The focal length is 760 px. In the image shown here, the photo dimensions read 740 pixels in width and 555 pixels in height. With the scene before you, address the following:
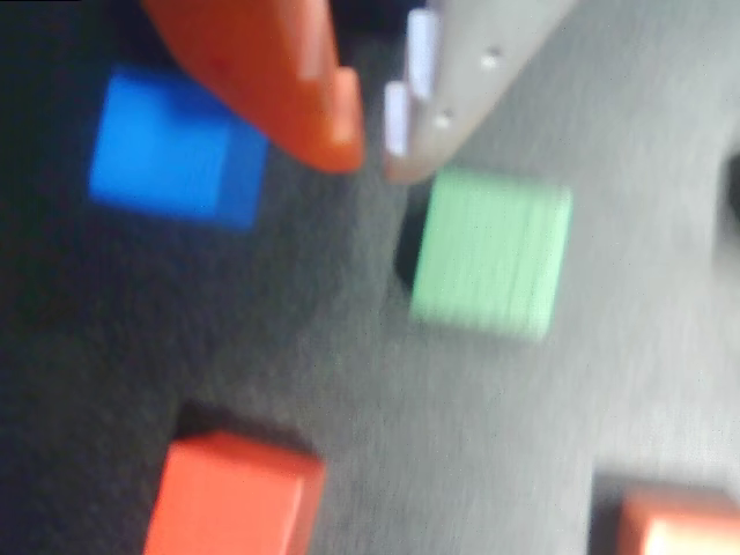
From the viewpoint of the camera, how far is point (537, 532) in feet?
0.61

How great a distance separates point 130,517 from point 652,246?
0.512 feet

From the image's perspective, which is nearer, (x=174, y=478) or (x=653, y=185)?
(x=174, y=478)

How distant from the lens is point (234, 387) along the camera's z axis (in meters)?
0.20

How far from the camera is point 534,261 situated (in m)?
0.16

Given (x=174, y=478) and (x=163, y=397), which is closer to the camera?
(x=174, y=478)

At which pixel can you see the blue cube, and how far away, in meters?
[175, 143], 0.173 meters

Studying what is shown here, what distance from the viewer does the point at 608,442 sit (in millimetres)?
186

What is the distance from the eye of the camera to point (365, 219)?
19.8 centimetres

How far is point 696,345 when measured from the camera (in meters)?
0.19

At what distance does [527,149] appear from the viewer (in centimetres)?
19.5

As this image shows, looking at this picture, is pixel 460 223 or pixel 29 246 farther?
pixel 29 246

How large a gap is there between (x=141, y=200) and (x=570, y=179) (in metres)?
0.11

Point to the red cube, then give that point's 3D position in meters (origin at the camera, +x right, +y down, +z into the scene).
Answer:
(232,501), at (-0.036, 0.050, 0.166)

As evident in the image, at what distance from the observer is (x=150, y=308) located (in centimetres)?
20.4

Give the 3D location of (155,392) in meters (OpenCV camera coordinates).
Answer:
(-0.065, 0.032, 0.202)

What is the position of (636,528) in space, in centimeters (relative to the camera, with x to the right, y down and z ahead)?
(5.5, 5.8, 16.8)

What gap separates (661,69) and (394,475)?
0.410 feet
